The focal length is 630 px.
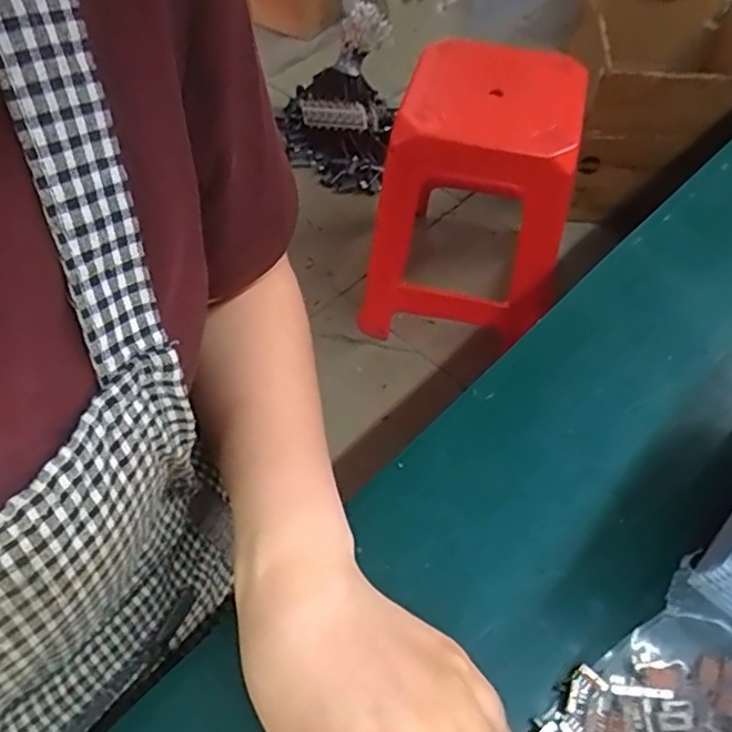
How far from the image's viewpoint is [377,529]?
0.299m

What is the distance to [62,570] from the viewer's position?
7.31 inches

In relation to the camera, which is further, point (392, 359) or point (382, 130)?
point (382, 130)

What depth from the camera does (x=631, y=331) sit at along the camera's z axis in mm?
376

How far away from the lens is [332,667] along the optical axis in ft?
0.694

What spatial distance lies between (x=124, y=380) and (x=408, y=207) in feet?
2.857

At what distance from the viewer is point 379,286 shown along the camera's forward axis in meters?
1.151

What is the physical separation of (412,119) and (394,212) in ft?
0.488

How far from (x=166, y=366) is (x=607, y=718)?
8.67 inches

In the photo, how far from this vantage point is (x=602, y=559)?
297 mm

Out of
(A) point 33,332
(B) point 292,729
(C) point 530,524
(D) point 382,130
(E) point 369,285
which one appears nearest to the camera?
(A) point 33,332

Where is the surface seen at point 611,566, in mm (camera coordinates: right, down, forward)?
(115, 94, 295)

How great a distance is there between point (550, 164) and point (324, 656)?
2.576 ft

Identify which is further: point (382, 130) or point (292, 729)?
point (382, 130)

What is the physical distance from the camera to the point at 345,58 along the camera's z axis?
4.294 feet

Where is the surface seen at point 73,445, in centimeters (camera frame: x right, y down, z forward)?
(-8.2, 2.2, 17.8)

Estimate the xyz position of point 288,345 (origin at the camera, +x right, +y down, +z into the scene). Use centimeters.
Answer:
(-4.1, -1.1, 33.4)

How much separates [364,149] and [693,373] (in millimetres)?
1168

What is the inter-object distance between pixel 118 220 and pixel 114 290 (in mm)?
20

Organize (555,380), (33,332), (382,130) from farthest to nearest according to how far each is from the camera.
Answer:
(382,130) → (555,380) → (33,332)

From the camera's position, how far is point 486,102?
38.12 inches

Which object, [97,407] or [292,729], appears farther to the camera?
[292,729]

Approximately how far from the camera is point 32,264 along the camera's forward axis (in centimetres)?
16.9
